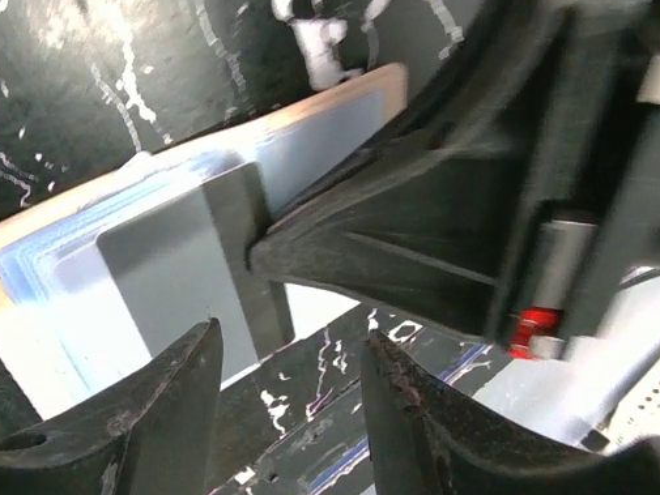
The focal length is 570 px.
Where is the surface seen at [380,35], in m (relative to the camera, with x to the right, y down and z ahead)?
(0.017, -0.073, 0.199)

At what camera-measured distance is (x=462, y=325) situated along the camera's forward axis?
17.1 centimetres

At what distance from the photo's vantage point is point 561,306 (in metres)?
0.153

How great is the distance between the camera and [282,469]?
30.8cm

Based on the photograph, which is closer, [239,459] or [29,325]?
[29,325]

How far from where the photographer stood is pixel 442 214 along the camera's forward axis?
15.9 cm

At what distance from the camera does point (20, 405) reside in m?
0.177

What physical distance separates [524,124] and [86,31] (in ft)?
0.354

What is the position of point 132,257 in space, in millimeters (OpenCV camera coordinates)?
(-58, 3, 164)

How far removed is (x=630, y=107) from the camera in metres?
0.119

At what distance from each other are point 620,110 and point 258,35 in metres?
0.100

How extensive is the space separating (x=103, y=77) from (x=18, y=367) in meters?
0.089

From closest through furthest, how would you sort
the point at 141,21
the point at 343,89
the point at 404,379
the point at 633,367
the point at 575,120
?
the point at 404,379 < the point at 575,120 < the point at 141,21 < the point at 343,89 < the point at 633,367

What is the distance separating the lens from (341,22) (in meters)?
0.186

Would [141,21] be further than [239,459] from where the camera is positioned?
No

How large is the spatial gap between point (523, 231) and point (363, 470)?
27.6 cm

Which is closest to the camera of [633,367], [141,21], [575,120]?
[575,120]

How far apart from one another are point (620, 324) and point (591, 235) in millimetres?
523

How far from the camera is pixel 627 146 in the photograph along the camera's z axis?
0.398ft

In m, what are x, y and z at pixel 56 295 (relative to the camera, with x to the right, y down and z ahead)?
(-0.078, 0.014, 0.156)

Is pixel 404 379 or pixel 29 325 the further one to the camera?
pixel 29 325

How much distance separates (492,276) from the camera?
0.158 meters

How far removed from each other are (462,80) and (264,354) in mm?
130
